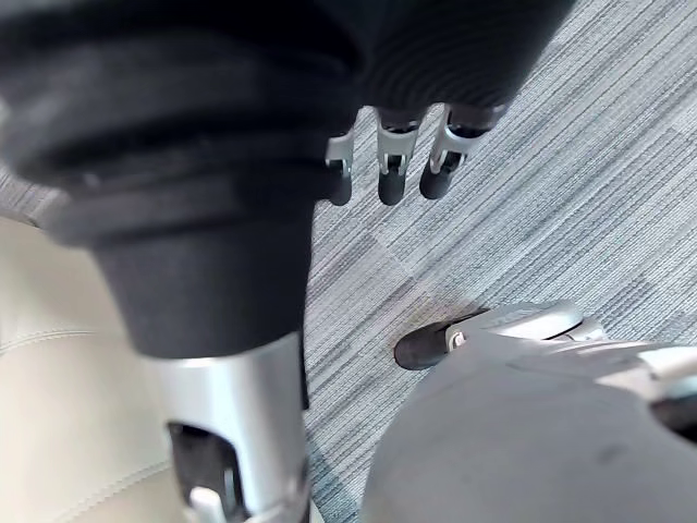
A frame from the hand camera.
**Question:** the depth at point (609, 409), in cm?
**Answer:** around 10.6 cm

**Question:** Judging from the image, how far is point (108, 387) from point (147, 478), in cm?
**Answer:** around 11.9 cm

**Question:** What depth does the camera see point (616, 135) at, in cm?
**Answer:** around 56.3 cm

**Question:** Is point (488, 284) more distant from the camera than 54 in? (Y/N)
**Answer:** N

